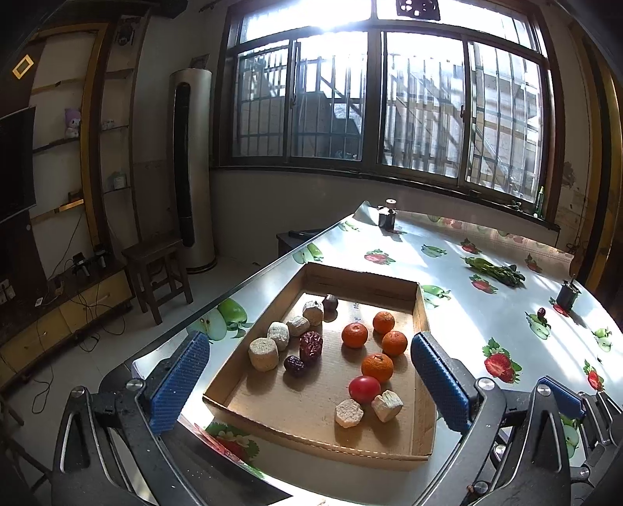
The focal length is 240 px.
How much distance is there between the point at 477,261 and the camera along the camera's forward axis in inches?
20.04

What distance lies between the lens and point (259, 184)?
69.07 inches

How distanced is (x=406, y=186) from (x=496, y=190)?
61.8 centimetres

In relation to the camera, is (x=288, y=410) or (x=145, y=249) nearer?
(x=288, y=410)

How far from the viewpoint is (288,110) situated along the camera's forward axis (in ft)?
5.004

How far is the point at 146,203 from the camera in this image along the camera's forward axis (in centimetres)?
150.3

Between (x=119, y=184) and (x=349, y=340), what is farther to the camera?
(x=119, y=184)

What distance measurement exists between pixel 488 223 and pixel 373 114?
3.296 ft

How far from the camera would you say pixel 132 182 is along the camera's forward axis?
1.358 m

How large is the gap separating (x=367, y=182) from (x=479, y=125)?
872 mm

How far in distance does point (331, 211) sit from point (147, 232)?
1444 mm

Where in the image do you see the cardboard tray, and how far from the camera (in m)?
(425, 420), 0.172 m

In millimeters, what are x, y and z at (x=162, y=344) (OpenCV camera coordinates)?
(-181, 100, 239)

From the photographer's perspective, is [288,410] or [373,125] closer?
[288,410]

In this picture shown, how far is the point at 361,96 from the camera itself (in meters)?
1.311

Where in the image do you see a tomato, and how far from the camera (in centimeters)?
(364, 388), 20.5 centimeters

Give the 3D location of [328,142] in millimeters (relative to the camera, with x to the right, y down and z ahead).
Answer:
(130, -875, 1595)

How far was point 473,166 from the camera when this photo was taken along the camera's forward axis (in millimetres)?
1159

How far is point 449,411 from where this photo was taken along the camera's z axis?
62mm
